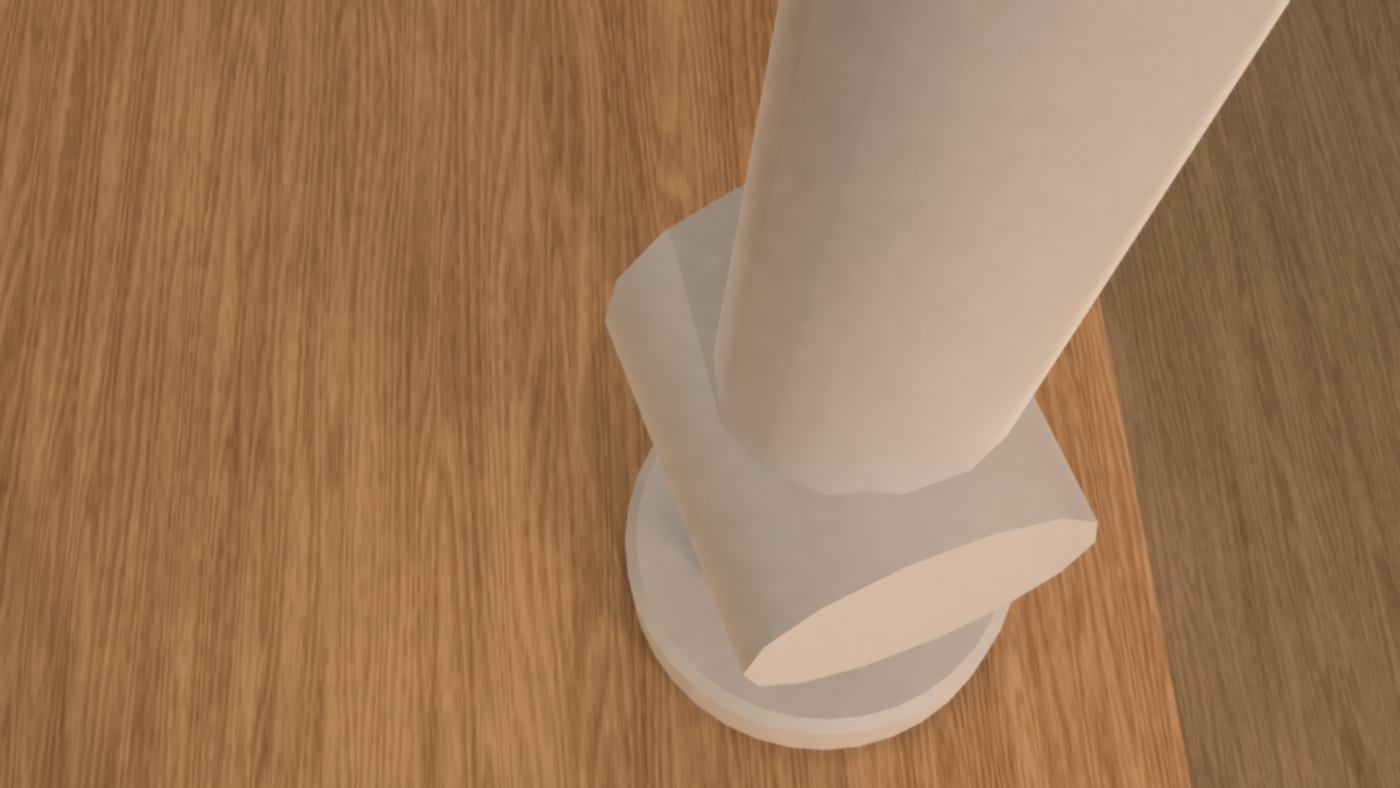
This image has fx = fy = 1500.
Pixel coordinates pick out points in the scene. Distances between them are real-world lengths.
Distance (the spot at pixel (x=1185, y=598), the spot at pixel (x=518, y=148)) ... 43 inches
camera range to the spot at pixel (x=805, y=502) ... 14 inches
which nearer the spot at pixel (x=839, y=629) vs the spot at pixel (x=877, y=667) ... the spot at pixel (x=839, y=629)
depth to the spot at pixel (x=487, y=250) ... 23 inches
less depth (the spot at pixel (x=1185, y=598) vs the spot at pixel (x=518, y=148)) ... the spot at pixel (x=518, y=148)
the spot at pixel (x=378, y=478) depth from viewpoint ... 21 inches
